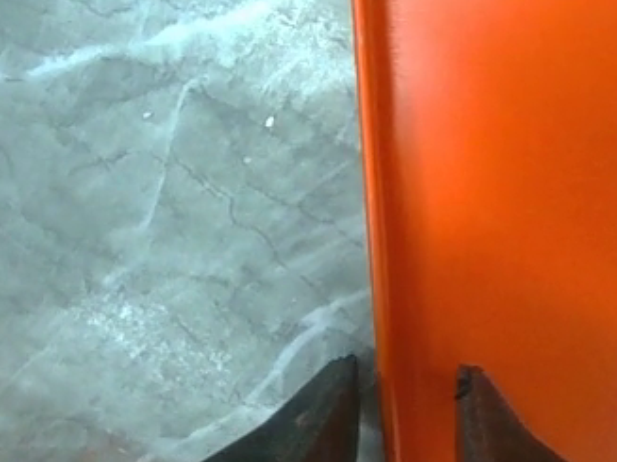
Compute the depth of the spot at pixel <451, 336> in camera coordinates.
14.9cm
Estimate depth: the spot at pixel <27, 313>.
16.3cm
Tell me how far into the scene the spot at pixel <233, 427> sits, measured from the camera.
16.1cm
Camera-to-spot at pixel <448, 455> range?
15.3cm
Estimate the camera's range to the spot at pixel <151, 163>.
15.4cm
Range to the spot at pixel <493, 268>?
14.6cm
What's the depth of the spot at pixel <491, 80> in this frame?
14.1cm
